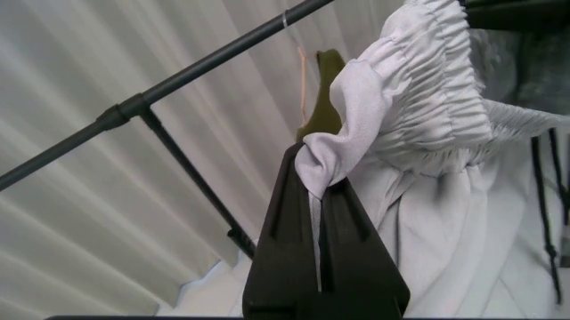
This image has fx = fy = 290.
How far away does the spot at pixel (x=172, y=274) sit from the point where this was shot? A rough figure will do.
It's about 5 feet away.

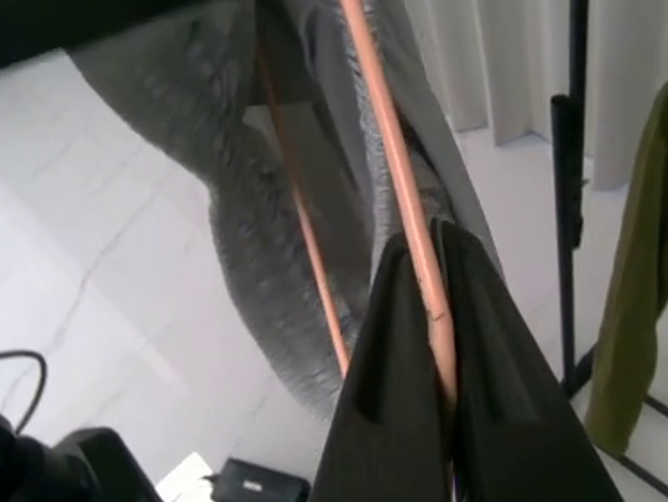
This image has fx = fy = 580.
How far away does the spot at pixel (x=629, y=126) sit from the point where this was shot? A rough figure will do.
It's about 5 feet away.

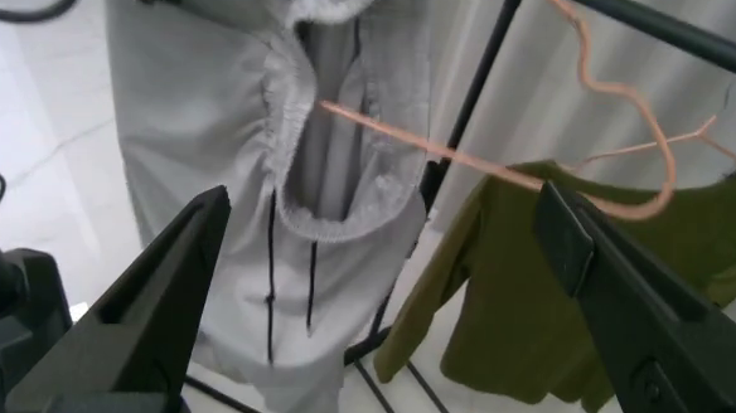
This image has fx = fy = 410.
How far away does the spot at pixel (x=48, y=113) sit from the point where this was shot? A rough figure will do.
It's about 6 feet away.

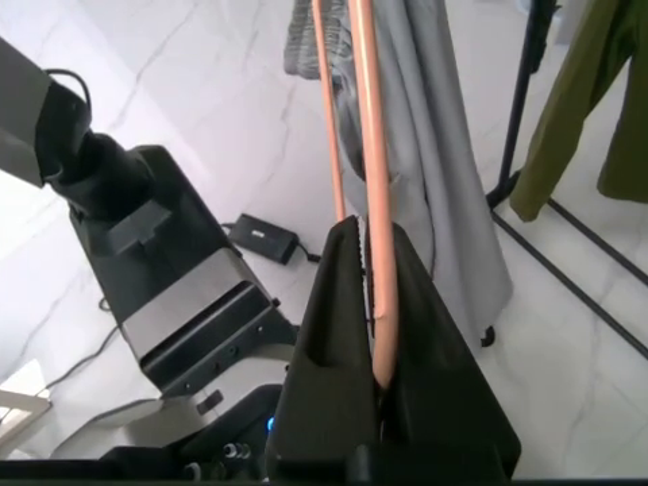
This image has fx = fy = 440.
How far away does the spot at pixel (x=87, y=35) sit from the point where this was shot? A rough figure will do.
It's about 6 feet away.

